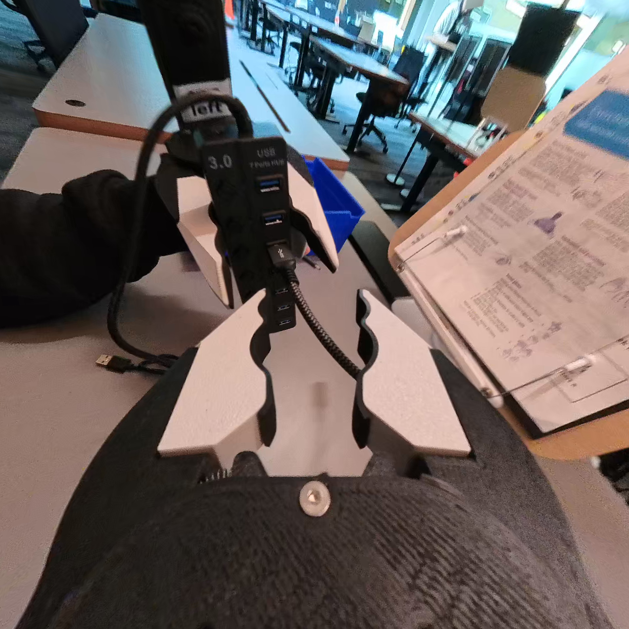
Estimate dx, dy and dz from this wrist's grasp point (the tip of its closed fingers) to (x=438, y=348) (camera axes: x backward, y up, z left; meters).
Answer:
(-0.290, -0.071, -0.208)

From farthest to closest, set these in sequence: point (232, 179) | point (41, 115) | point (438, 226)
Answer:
point (41, 115) > point (438, 226) > point (232, 179)

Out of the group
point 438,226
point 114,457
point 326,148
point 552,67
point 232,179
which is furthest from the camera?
point 552,67

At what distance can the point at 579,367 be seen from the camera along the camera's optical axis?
0.793 feet

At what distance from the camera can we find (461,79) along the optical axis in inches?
88.74

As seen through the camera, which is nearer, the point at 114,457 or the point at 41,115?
the point at 114,457

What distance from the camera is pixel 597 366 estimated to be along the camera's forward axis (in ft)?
0.786

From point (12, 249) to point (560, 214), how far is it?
1.770ft

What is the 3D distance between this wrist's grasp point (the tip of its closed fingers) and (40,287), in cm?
28.2

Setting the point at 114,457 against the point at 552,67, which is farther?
the point at 552,67

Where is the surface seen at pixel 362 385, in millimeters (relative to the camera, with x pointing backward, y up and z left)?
(-78, -21, -14)

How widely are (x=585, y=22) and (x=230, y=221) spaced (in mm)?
8834

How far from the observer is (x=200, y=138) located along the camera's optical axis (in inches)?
5.39

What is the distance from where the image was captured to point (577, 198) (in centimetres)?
27.6

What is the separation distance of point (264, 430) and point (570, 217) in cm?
37.3

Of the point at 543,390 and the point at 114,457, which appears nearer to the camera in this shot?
the point at 114,457

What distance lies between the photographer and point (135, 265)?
0.934ft

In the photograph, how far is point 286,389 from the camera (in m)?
0.333

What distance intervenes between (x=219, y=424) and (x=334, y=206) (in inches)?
21.34

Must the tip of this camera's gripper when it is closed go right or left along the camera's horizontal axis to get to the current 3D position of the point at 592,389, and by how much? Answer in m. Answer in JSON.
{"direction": "right", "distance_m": 0.251}

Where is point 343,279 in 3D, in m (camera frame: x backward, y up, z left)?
(-0.502, 0.066, -0.056)

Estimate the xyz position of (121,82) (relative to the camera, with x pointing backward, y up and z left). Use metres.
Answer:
(-0.739, 0.651, 0.542)

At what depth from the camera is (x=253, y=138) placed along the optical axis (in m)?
0.135

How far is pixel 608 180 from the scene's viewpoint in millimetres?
263

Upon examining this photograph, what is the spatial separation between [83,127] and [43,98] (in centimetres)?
10.1

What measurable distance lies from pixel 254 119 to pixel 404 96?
10.366 feet

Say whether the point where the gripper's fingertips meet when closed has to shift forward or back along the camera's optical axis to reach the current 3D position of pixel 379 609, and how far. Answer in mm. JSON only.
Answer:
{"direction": "back", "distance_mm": 115}
